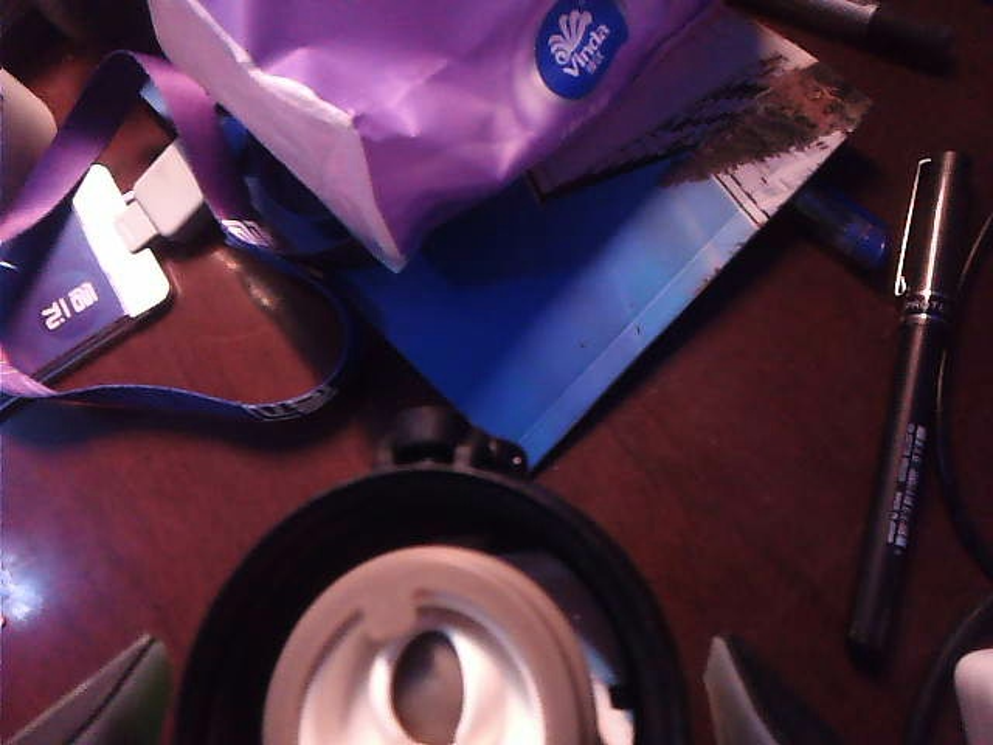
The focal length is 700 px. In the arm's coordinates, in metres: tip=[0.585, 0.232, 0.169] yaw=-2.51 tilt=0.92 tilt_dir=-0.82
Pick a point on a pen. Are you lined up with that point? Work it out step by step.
Pen: at (933, 252)
Where the gripper would land, going straight down: (439, 644)
Gap right in the picture ~ 0.111 m
Gap up in the picture ~ 0.102 m
Picture right, in the arm's axes = (cos(yaw), sin(yaw)) = (cos(-2.51), sin(-2.51)) = (-0.807, -0.590)
Picture up, in the arm's axes = (-sin(yaw), cos(yaw)) = (0.590, -0.807)
Move = gap right * picture right + gap up * picture up = 0.111 * (-0.807, -0.590) + 0.102 * (0.590, -0.807) = (-0.029, -0.148) m
New position = tip + move = (0.585, 0.232) + (-0.029, -0.148) = (0.556, 0.084) m
Length of the move = sqrt((-0.029)**2 + (-0.148)**2) = 0.151 m
Lined up (within 0.02 m)? 0.151 >= 0.02, so no
